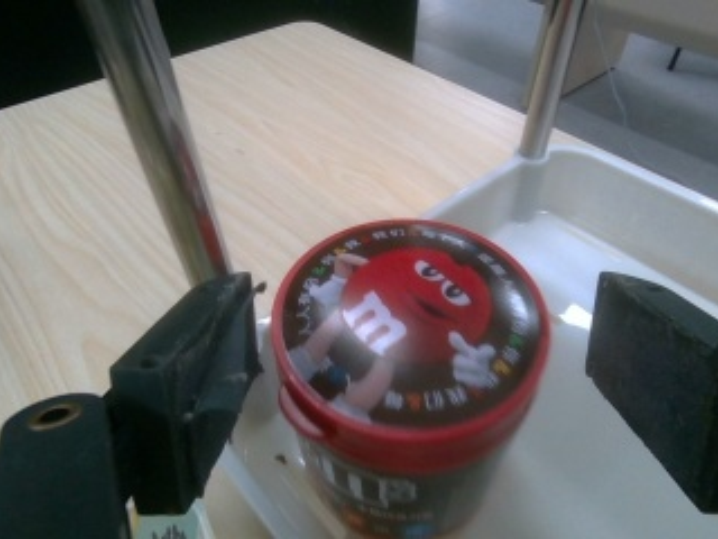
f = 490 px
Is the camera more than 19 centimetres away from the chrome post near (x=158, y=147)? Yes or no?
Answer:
No
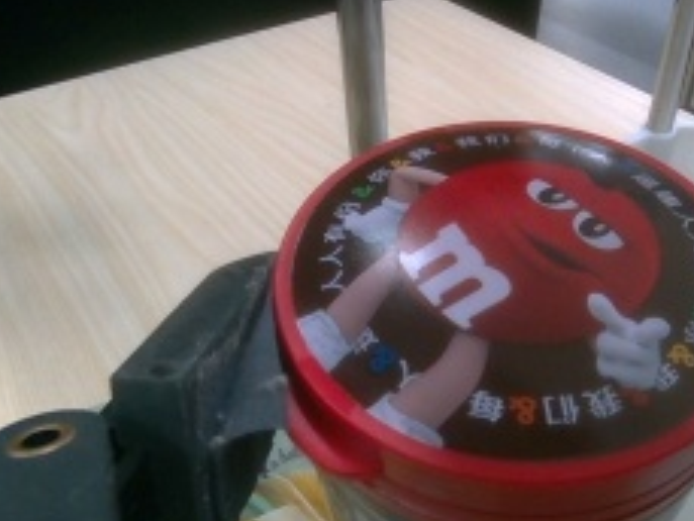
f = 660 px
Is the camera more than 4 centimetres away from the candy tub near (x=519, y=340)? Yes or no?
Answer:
Yes
